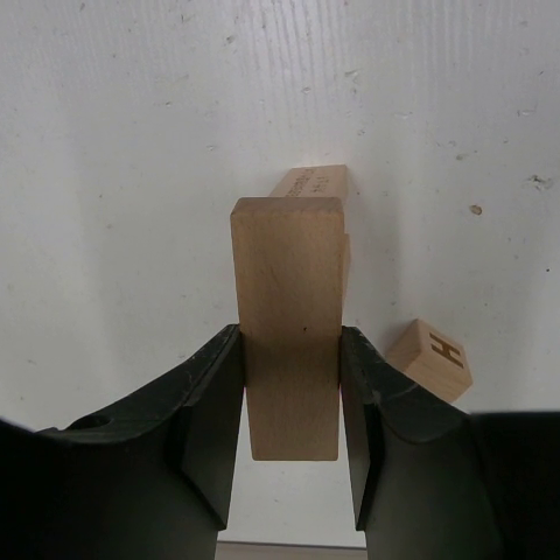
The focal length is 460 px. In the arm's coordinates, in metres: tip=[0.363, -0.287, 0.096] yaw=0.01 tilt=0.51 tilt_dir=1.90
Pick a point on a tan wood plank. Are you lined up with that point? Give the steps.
Tan wood plank: at (289, 315)
Going straight down, the gripper lands at: (291, 336)
Error right in the picture ≈ 0.002 m
Error up in the picture ≈ 0.015 m
Picture right, in the arm's axes = (cos(yaw), sin(yaw)) = (cos(0.01), sin(0.01)) = (1.000, 0.010)
Picture up, in the arm's axes = (-sin(yaw), cos(yaw)) = (-0.010, 1.000)
Move = error right × picture right + error up × picture up = 0.002 × (1.000, 0.010) + 0.015 × (-0.010, 1.000) = (0.002, 0.015) m
Goal = tip + move = (0.363, -0.287) + (0.002, 0.015) = (0.365, -0.272) m
Length of the move = √(0.002² + 0.015²) = 0.015 m
Lined up (within 0.02 m)? 0.015 < 0.02, so yes
